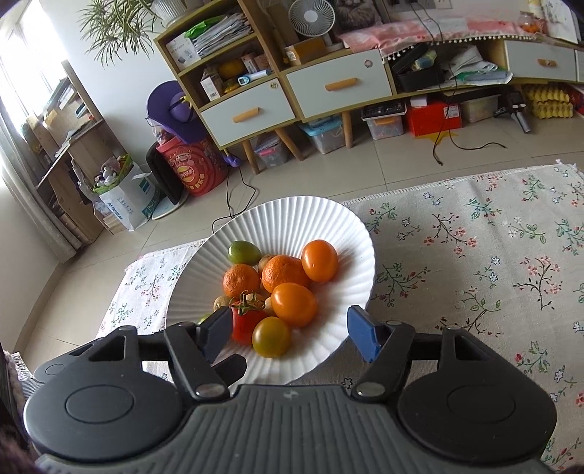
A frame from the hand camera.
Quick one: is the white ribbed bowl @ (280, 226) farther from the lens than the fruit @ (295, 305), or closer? farther
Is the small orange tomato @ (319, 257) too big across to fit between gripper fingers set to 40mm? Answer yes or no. no
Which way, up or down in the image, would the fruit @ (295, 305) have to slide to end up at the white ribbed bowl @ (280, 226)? up
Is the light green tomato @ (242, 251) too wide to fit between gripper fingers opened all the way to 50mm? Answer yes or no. no
